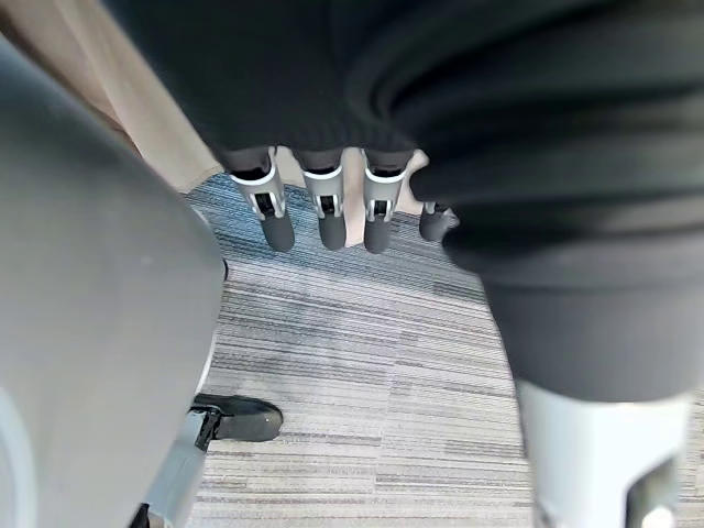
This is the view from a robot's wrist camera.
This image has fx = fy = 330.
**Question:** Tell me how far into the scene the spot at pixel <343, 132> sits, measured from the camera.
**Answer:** The depth is 8.0 centimeters.

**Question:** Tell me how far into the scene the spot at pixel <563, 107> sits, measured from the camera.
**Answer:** The depth is 4.8 centimeters.

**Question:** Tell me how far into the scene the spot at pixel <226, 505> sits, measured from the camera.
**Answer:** The depth is 58.3 centimeters.

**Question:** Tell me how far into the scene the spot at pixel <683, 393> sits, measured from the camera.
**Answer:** The depth is 5.7 centimeters.

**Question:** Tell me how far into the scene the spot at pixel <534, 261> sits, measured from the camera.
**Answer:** The depth is 5.6 centimeters.

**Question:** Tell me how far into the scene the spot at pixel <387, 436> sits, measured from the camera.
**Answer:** The depth is 66.3 centimeters.

